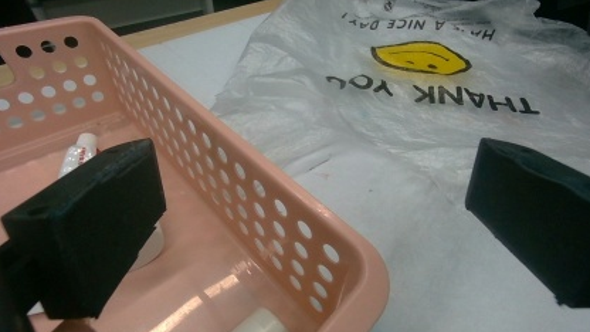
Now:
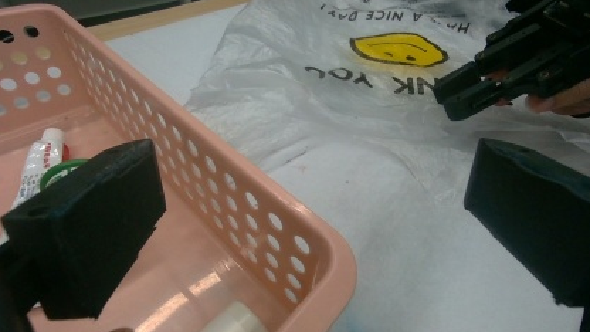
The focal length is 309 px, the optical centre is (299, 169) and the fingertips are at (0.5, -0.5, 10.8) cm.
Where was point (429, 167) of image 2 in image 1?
[453, 178]
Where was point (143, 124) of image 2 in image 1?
[173, 130]
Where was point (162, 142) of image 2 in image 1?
[190, 148]
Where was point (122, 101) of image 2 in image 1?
[153, 108]
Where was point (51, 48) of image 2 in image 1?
[88, 57]
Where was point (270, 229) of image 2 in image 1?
[297, 236]
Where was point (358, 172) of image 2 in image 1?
[381, 181]
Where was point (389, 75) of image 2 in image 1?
[410, 84]
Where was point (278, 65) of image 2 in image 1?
[301, 76]
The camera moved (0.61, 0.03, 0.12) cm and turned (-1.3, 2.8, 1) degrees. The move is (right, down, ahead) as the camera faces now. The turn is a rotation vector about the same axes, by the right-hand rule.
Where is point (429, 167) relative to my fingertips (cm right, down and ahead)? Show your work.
In image 1: (453, 178)
Lens distortion: small
Without the rotation = (453, 178) rotated by (1.3, -2.8, -1) degrees = (435, 168)
Disparity in x = 435 - 429 = 6 px, too small to triangulate
Depth by eye: about 25.4 cm
Right of the camera = (x - centre x) * depth / focal length = (429 - 299) * 25.4 / 309 = 10.7 cm
Down from the camera = (y - centre y) * depth / focal length = (167 - 169) * 25.4 / 309 = -0.2 cm
Offset = (right, down, depth) - fingertips = (10.7, -0.2, 25.4) - (0.5, -0.5, 10.8) = (10.2, 0.3, 14.6) cm
Is that point where the fingertips would close? no
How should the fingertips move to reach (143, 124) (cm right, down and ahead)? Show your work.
In image 1: (173, 130)
Lens distortion: small
Without the rotation = (173, 130) rotated by (1.3, -2.8, -1) degrees = (154, 124)
Disparity in x = 154 - 143 = 11 px
Pixels from centre = 154 - 299 = -145 px
Depth = (focal length * move right - pixels from centre * move ahead) / disparity = (309 * 0.61 - (-145) * 0.12) / 11 = (188.49 - (-17.4)) / 11 = 205.89 / 11 = 18.7 cm
Right of the camera = (x - centre x) * depth / focal length = (143 - 299) * 18.7 / 309 = -9.4 cm
Down from the camera = (y - centre y) * depth / focal length = (124 - 169) * 18.7 / 309 = -2.7 cm
Offset = (right, down, depth) - fingertips = (-9.4, -2.7, 18.7) - (0.5, -0.5, 10.8) = (-9.9, -2.2, 7.9) cm
Is that point where the fingertips would close? no
